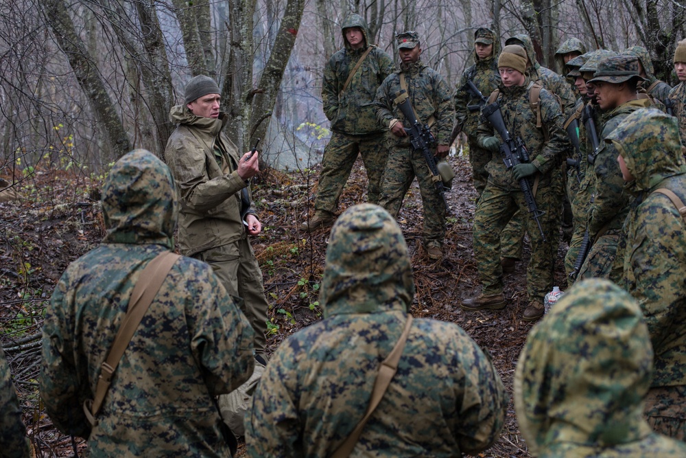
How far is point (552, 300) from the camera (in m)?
5.516
